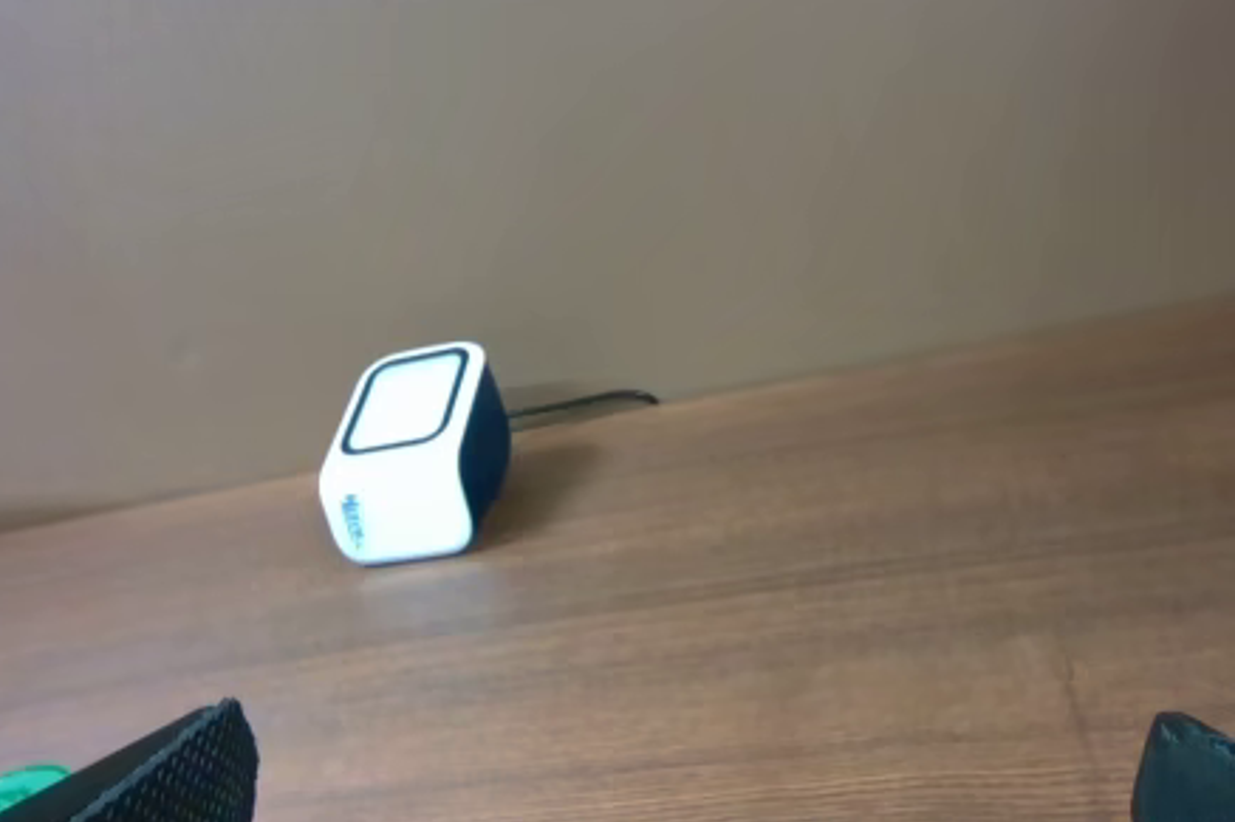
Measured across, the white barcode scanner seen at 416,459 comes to 4.5 in.
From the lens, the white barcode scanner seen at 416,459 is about 20.1 in away.
